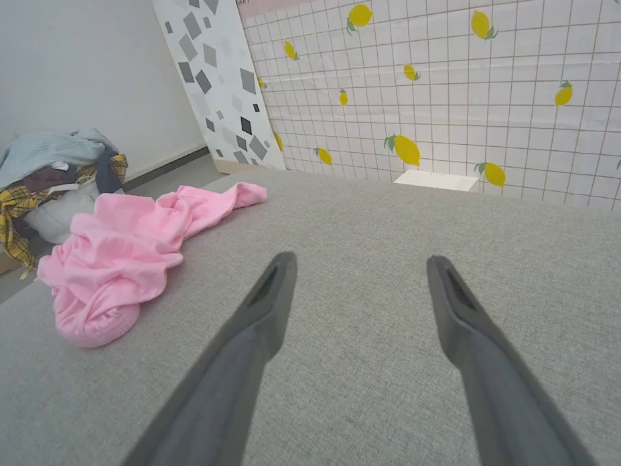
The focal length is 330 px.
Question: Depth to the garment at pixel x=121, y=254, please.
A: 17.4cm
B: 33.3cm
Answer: B

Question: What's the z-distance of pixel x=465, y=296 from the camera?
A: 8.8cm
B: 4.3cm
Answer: A

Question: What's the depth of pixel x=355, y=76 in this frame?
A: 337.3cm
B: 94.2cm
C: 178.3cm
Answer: B

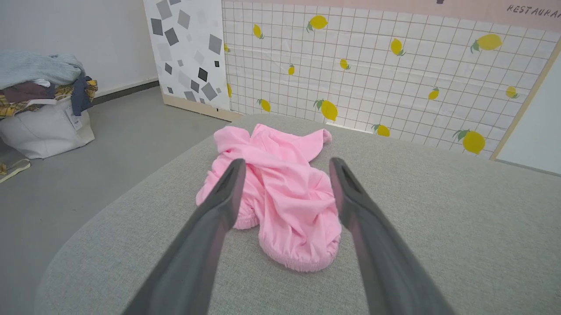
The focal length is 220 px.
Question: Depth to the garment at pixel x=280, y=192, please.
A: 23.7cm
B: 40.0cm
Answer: A

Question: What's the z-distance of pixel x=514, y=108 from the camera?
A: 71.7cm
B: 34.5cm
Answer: A

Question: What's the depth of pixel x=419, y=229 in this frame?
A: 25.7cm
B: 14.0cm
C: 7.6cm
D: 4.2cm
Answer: A

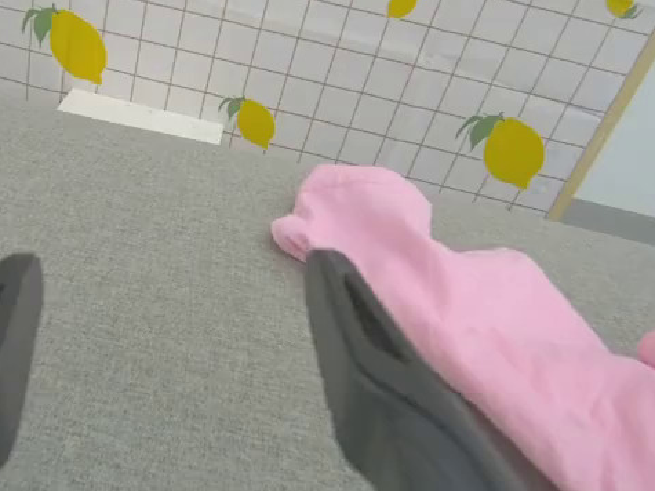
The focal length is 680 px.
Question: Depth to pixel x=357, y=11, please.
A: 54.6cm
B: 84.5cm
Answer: B

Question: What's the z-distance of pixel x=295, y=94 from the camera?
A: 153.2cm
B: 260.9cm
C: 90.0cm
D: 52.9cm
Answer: C

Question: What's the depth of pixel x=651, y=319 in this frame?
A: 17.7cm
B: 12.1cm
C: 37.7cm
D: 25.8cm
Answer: C

